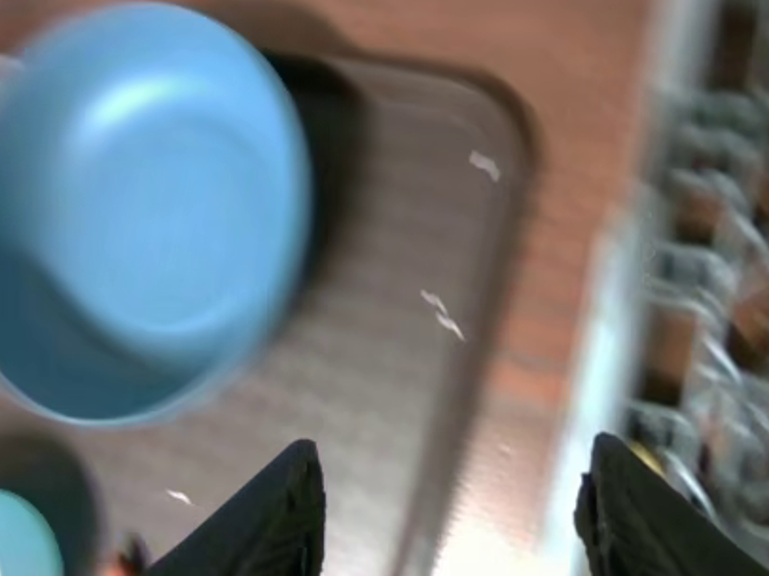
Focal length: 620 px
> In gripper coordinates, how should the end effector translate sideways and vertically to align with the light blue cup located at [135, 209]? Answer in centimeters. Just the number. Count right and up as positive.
(-17, -4)
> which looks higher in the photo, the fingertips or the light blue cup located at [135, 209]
the light blue cup located at [135, 209]
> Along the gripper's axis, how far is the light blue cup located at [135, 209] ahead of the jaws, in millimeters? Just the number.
251
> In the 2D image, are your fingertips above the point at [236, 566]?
yes
